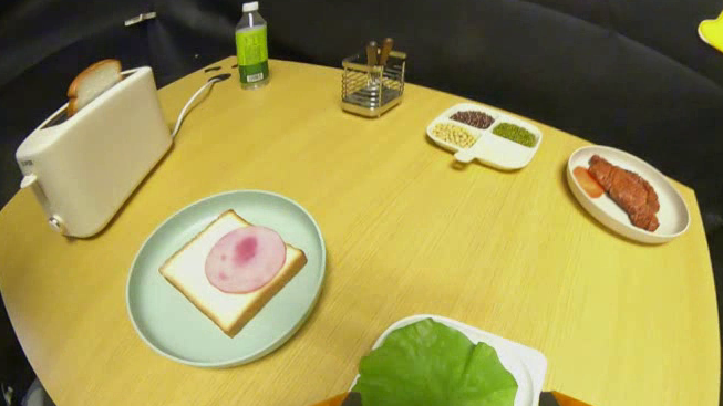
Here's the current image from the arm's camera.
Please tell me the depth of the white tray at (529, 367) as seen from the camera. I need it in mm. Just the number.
244
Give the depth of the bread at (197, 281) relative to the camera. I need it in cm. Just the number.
31.7
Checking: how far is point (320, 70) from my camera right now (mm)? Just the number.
769
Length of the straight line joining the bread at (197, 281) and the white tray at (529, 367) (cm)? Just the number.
31.3
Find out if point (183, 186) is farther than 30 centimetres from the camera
yep
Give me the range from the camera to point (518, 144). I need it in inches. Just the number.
18.9
